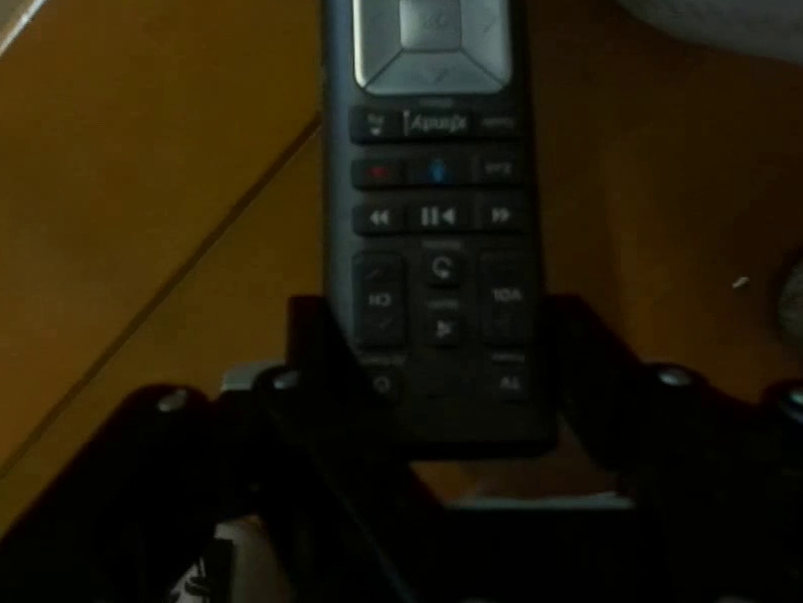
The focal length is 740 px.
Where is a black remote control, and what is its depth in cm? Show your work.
Pixel: (435, 277)
Opposite edges: (326, 173), (533, 159)
Span in the image = sqrt((533 - 326)^2 + (173 - 159)^2) = 207 px
Physical span: about 4.5 cm
Depth = focal length * physical span / span in the image = 740 * 4.5 / 207 = 16.1 cm
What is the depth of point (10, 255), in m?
0.23
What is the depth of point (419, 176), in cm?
16.0
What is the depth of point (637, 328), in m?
0.25
